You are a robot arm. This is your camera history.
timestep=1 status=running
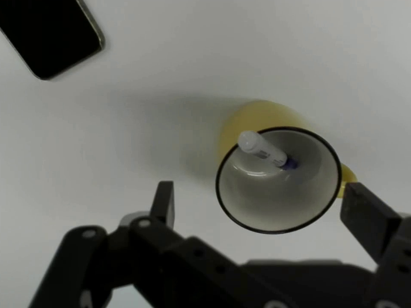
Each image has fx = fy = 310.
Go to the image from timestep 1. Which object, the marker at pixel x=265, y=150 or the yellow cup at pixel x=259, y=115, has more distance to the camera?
the yellow cup
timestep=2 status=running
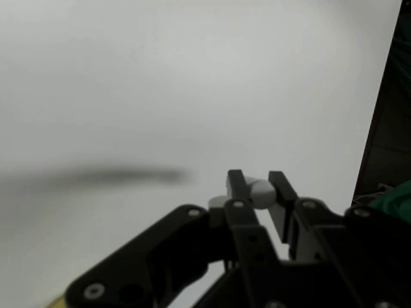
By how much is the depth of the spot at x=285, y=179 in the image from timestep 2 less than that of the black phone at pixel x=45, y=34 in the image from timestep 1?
4.4 inches
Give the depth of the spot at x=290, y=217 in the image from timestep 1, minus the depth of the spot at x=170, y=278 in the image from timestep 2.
6.5 inches
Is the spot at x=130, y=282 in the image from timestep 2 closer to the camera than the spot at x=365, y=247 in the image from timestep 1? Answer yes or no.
yes
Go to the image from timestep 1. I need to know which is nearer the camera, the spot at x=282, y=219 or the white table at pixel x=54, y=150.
the spot at x=282, y=219
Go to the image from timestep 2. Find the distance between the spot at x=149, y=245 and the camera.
4.0 inches
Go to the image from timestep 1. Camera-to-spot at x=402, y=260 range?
3.5 inches
